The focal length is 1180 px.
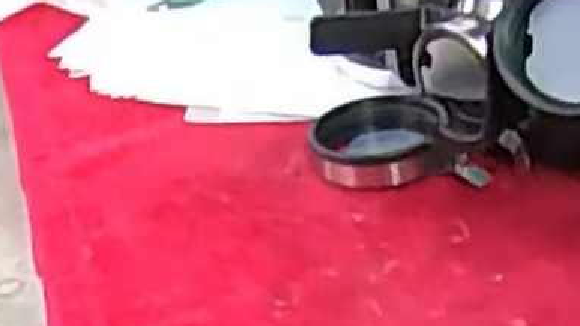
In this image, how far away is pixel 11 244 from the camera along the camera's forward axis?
1.764m

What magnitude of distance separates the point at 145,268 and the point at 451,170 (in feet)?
0.507

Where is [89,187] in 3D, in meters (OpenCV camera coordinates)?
(-0.099, 0.012, 0.592)

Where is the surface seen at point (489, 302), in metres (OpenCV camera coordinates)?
(0.083, 0.058, 0.485)

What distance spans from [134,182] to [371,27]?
0.470 feet

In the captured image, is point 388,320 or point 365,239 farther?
point 365,239

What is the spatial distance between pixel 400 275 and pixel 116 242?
134mm

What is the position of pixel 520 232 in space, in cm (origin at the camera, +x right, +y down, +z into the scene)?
(10.4, 3.1, 52.8)

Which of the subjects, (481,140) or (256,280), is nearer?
(256,280)

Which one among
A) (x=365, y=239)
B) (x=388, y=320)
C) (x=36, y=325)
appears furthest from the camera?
(x=36, y=325)

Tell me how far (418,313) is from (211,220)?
12.4cm

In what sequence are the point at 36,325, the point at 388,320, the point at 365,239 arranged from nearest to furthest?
1. the point at 388,320
2. the point at 365,239
3. the point at 36,325

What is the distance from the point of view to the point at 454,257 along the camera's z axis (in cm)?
51.4

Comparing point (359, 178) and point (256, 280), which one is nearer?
point (256, 280)

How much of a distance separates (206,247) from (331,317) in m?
0.082

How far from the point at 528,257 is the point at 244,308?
126 millimetres

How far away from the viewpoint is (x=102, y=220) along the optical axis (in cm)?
56.3

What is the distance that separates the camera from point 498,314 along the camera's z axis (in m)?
0.479

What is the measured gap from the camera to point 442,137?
568mm

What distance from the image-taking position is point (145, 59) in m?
0.765

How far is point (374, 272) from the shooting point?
1.672 feet

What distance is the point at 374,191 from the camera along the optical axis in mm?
566

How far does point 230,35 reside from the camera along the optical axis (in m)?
0.775
